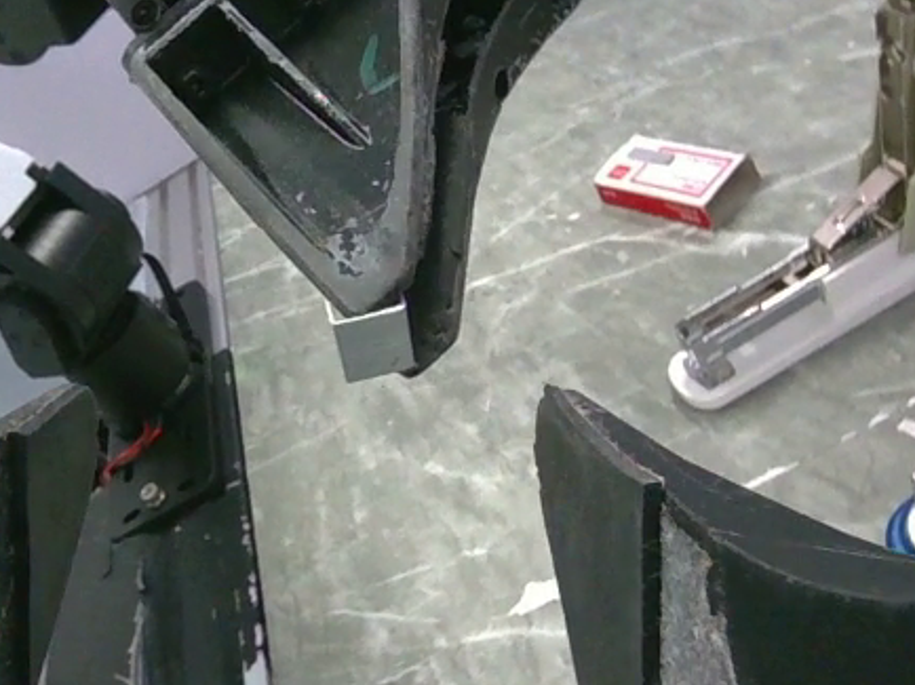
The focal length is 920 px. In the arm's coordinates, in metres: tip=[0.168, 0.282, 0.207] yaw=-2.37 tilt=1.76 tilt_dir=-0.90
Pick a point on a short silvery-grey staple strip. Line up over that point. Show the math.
Short silvery-grey staple strip: at (376, 338)
Going straight down, the gripper lands: below the image
Gap right in the image ≈ 0.012 m
Gap up in the image ≈ 0.012 m
Image right, in the arm's axes = (cos(yaw), sin(yaw)) = (cos(-2.37), sin(-2.37)) = (-0.717, -0.697)
Image up, in the arm's axes = (-sin(yaw), cos(yaw)) = (0.697, -0.717)
Move = gap right × image right + gap up × image up = 0.012 × (-0.717, -0.697) + 0.012 × (0.697, -0.717) = (0.000, -0.017) m
Target = tip + move = (0.168, 0.282) + (0.000, -0.017) = (0.168, 0.265) m
Distance to move = √(0.000² + (-0.017)²) = 0.017 m
Lined up before the move (within 0.02 m)? 0.017 < 0.02, so yes
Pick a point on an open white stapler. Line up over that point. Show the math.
Open white stapler: at (829, 260)
Going straight down, the gripper lands: below the image
Gap right in the image ≈ 0.118 m
Gap up in the image ≈ 0.170 m
Image right, in the arm's axes = (cos(yaw), sin(yaw)) = (cos(-2.37), sin(-2.37)) = (-0.717, -0.697)
Image up, in the arm's axes = (-sin(yaw), cos(yaw)) = (0.697, -0.717)
Move = gap right × image right + gap up × image up = 0.118 × (-0.717, -0.697) + 0.170 × (0.697, -0.717) = (0.034, -0.204) m
Target = tip + move = (0.168, 0.282) + (0.034, -0.204) = (0.202, 0.078) m
Distance to move = √(0.034² + (-0.204)²) = 0.207 m
Lined up before the move (within 0.02 m)? 0.207 ≥ 0.02, so no
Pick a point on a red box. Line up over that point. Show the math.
Red box: at (675, 175)
Going straight down, the gripper lands: below the image
Gap right in the image ≈ 0.086 m
Gap up in the image ≈ 0.276 m
Image right, in the arm's axes = (cos(yaw), sin(yaw)) = (cos(-2.37), sin(-2.37)) = (-0.717, -0.697)
Image up, in the arm's axes = (-sin(yaw), cos(yaw)) = (0.697, -0.717)
Move = gap right × image right + gap up × image up = 0.086 × (-0.717, -0.697) + 0.276 × (0.697, -0.717) = (0.131, -0.258) m
Target = tip + move = (0.168, 0.282) + (0.131, -0.258) = (0.299, 0.024) m
Distance to move = √(0.131² + (-0.258)²) = 0.289 m
Lined up before the move (within 0.02 m)? 0.289 ≥ 0.02, so no
